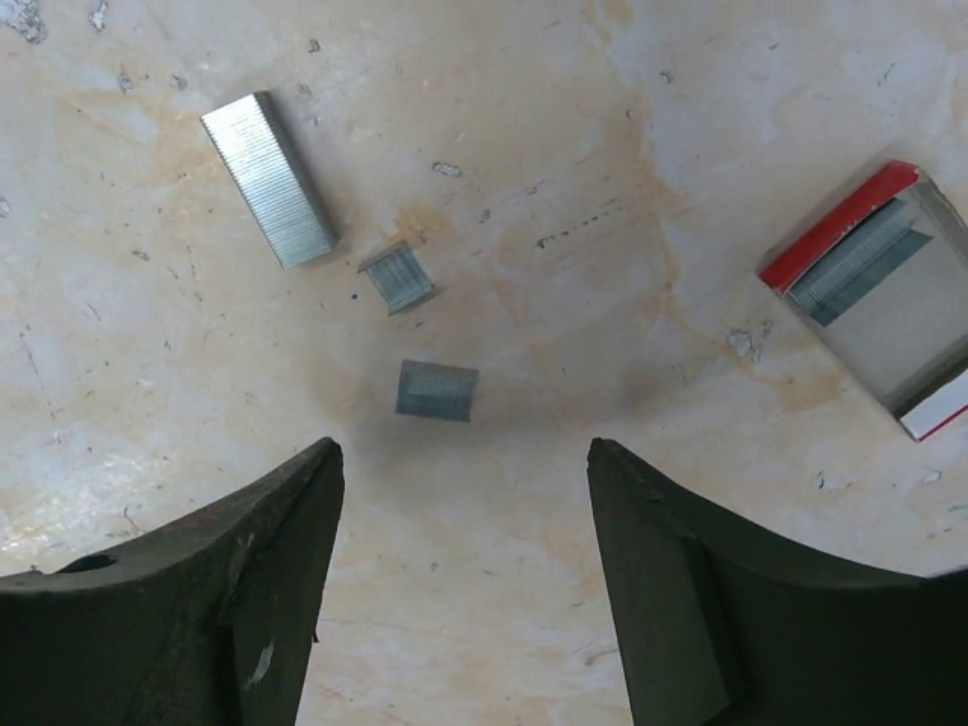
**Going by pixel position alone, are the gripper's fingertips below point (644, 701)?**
No.

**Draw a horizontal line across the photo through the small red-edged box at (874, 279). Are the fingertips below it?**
Yes.

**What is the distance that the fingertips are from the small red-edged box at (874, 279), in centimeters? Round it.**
Something like 10 cm.

